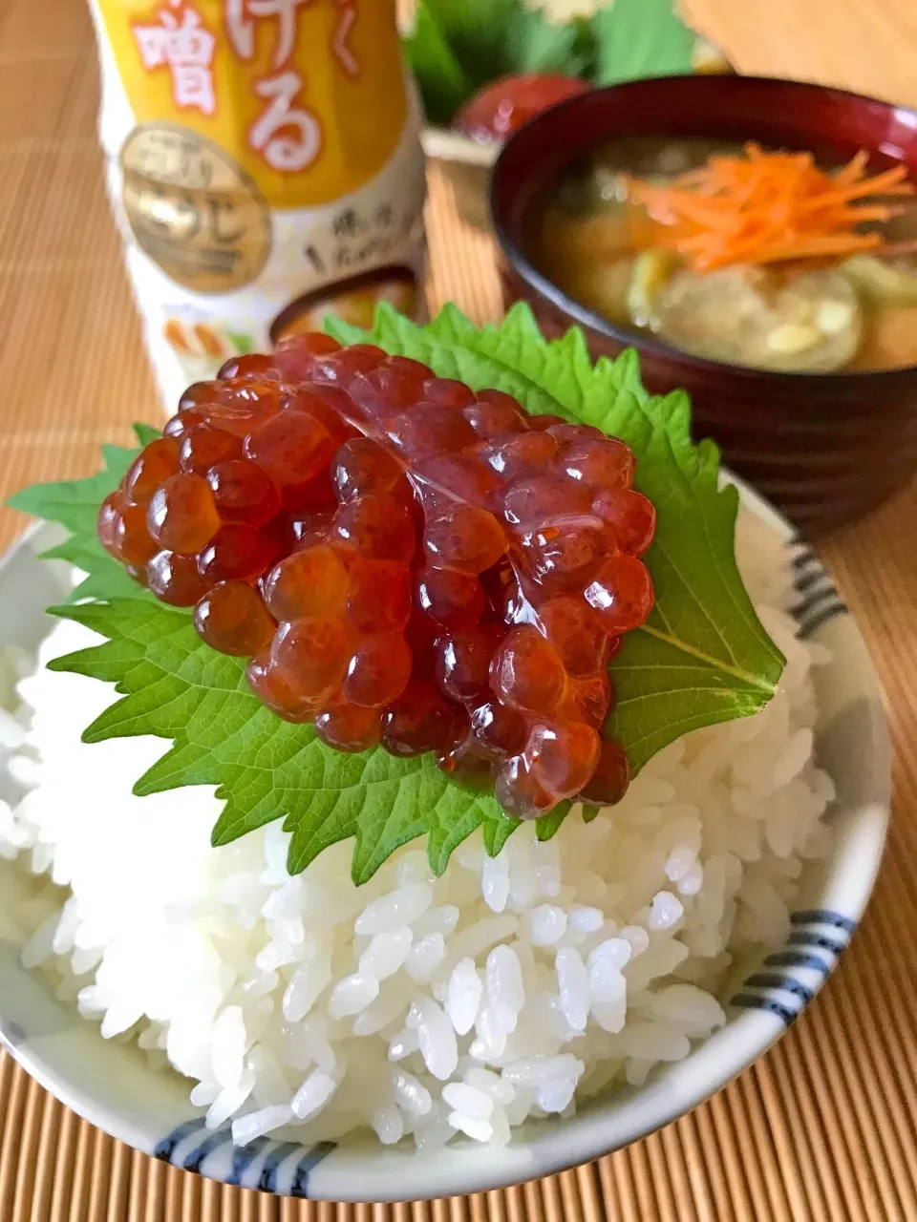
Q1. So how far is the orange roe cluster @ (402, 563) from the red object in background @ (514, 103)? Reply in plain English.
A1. The distance of the orange roe cluster @ (402, 563) from the red object in background @ (514, 103) is about 17.2 centimeters.

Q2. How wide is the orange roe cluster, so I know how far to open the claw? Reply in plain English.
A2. In reality, the orange roe cluster is 4.0 centimeters wide.

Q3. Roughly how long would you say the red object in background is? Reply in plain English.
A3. The maximum extent of the red object in background is roughly 2.8 centimeters.

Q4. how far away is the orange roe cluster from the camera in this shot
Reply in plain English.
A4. The camera sees the orange roe cluster at a depth of 15.5 centimeters.

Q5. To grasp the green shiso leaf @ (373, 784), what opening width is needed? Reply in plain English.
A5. To grasp the green shiso leaf @ (373, 784), the gripper must open about 6.2 centimeters.

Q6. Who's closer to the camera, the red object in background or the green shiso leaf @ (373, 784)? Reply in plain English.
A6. Between the red object in background and the green shiso leaf @ (373, 784), the lens is nearest to the green shiso leaf.

